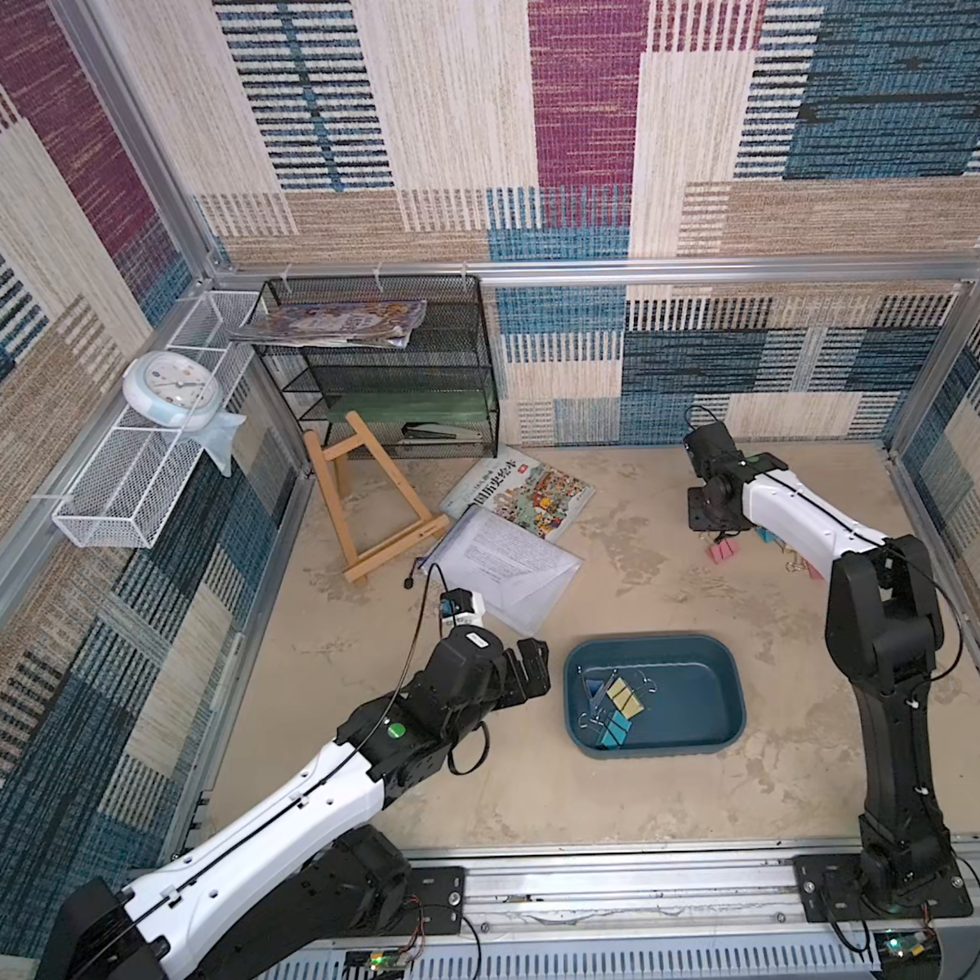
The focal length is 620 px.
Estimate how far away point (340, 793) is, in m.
0.508
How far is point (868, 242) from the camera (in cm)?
94.6
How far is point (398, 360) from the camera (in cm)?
109.8
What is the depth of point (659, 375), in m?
1.140
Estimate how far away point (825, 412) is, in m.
1.209
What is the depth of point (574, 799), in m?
0.827
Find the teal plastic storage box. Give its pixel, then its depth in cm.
(705, 715), 89.3 cm
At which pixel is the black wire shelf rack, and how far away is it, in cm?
(429, 397), 111.2 cm
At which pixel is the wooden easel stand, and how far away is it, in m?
(430, 526), 1.050 m
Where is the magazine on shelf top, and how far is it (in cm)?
(376, 324), 88.3 cm
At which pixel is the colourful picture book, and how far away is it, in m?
(544, 498), 1.139 m
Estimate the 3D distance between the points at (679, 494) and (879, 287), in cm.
47.3
